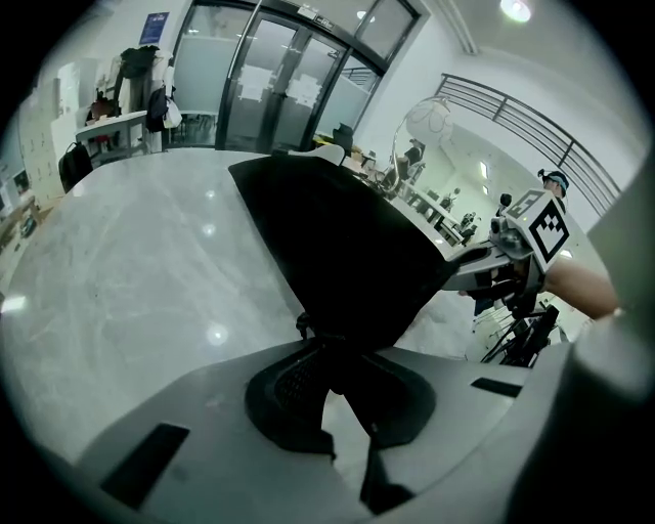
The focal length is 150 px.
1. What is the Euclidean distance between the spot at pixel [229, 326] and the spot at pixel [456, 309]? Answer in centimeters.
39.4 cm.
2. How do the spot at pixel [259, 239] and the spot at pixel [211, 296] compare, which is closer to the camera?
The spot at pixel [211, 296].
3. Tell me the distance from the viewpoint to the spot at pixel [250, 348]. Answer in centimeters.
10.6 cm.
